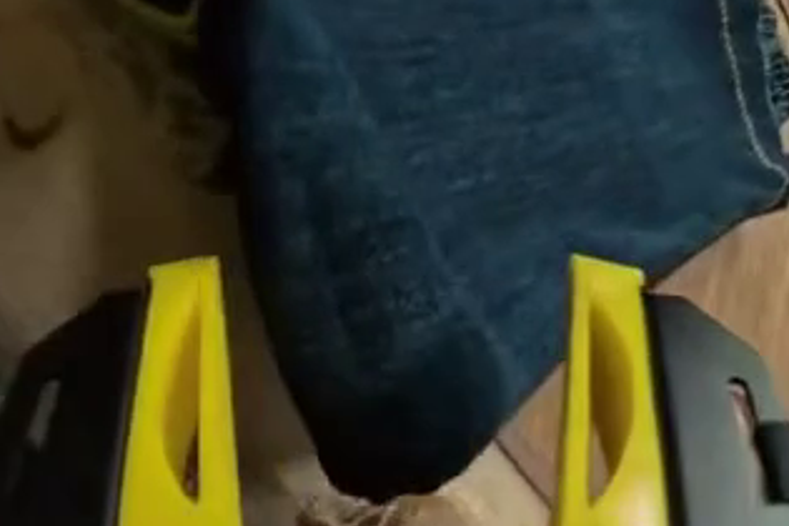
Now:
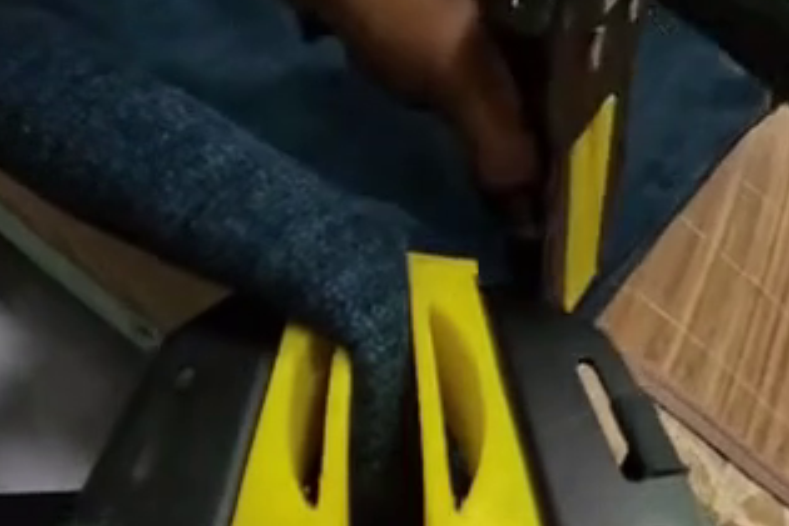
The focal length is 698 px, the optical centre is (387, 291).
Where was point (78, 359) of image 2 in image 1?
out of view
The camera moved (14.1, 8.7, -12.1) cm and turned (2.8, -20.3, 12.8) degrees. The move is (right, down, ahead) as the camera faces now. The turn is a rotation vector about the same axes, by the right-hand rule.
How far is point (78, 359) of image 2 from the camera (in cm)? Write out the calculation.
In image 1: out of view, so can't triangulate
Depth by eye ≈ 101.8 cm
